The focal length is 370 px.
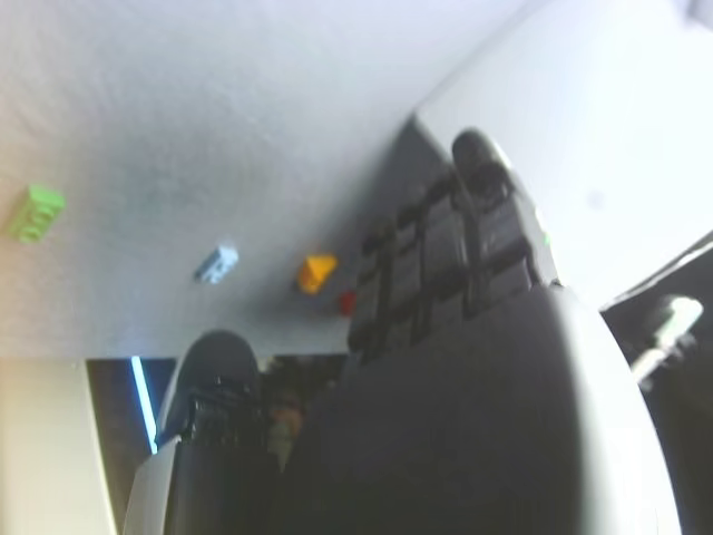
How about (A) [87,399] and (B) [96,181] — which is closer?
(B) [96,181]

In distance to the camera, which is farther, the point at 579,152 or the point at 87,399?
the point at 87,399

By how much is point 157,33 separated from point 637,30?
246mm

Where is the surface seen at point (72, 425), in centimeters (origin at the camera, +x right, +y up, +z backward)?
(-39.8, -18.2, -46.6)

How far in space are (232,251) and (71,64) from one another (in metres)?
0.158

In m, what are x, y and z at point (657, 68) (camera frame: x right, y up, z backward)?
(0.146, 0.114, -0.190)

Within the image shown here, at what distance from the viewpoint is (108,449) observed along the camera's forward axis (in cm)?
47.9

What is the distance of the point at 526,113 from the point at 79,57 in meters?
0.225

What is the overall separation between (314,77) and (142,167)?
11.0cm

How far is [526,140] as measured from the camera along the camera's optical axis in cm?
21.6

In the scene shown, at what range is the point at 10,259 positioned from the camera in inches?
8.31

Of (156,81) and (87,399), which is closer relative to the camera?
(156,81)

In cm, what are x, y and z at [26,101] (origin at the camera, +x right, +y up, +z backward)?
(-15.4, 7.9, -15.4)

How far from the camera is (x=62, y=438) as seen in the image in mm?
450

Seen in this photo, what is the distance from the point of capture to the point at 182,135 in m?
0.200

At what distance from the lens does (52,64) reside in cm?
14.8

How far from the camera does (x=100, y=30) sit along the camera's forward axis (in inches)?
5.79

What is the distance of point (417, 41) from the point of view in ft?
0.718

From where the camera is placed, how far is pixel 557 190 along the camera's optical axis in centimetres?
20.1

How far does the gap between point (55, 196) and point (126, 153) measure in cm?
4.3

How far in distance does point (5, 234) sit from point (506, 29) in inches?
12.80
